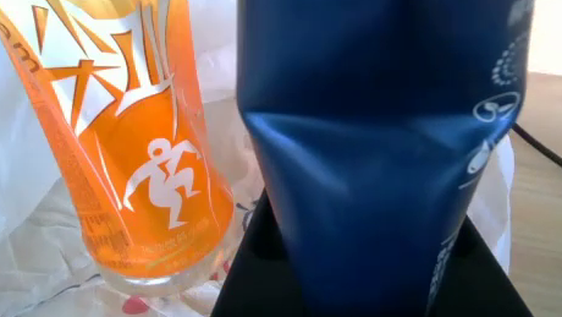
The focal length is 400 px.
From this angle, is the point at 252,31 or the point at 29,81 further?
the point at 29,81

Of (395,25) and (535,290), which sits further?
(535,290)

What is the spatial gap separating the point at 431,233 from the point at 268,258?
0.037m

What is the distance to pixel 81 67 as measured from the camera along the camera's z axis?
129mm

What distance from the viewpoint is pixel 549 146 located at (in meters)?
0.274

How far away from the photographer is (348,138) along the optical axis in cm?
4.8

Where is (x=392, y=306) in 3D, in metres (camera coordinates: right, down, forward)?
(0.018, 0.023, 0.062)

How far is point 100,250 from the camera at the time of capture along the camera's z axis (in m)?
0.182

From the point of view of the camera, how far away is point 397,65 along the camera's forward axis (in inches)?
1.71

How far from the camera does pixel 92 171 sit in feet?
0.510

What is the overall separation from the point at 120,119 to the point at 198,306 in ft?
0.316

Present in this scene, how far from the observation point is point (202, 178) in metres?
0.179

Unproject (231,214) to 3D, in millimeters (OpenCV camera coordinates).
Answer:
(-25, 29, 208)

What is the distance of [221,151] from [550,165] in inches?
8.71

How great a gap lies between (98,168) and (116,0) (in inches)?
2.46

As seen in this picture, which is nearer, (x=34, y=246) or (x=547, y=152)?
(x=34, y=246)

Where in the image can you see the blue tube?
(389,116)

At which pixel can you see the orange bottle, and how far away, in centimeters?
[131, 127], 14.7 centimeters

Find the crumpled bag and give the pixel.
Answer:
[4,227]

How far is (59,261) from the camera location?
8.31 inches
